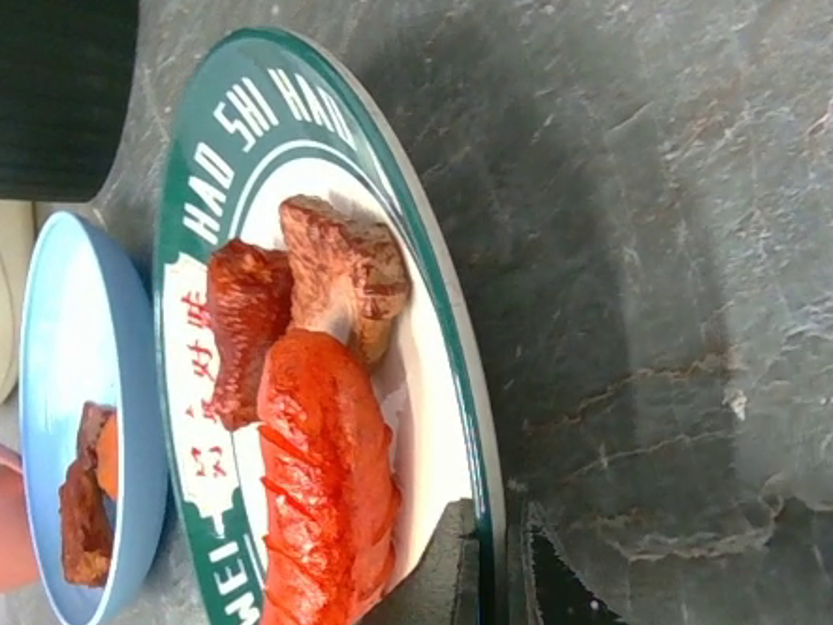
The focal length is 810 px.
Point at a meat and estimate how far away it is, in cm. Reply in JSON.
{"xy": [324, 430], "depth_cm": 16.6}
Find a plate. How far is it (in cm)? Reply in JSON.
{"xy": [68, 268], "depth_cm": 41.2}
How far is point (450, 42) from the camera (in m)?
0.195
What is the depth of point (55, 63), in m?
0.355
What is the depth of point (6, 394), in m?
0.598
